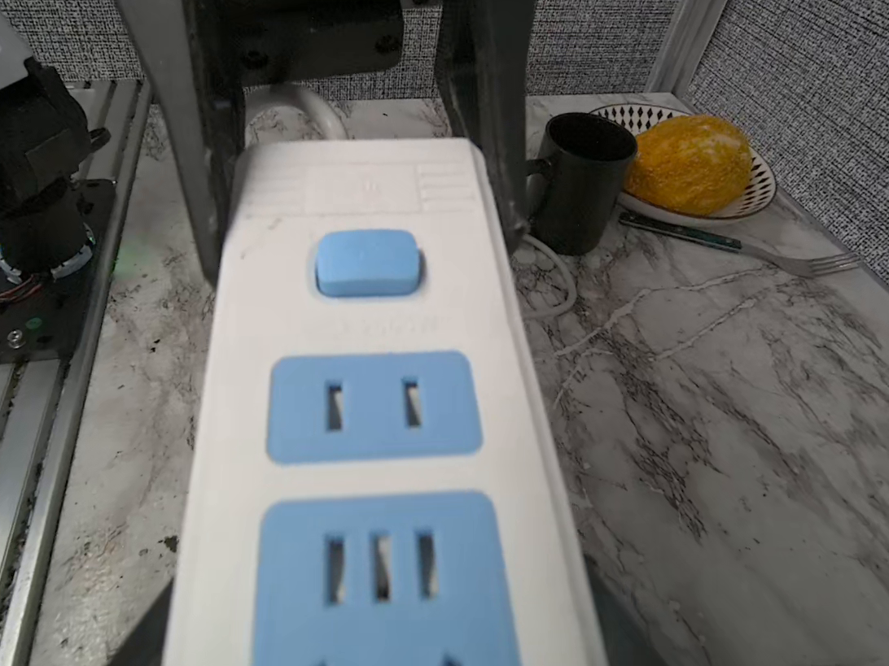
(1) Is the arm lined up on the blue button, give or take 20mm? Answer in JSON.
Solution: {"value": false}
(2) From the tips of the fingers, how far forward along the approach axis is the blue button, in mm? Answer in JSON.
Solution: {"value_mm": 40}
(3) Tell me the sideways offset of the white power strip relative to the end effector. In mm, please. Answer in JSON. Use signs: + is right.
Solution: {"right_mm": -1}
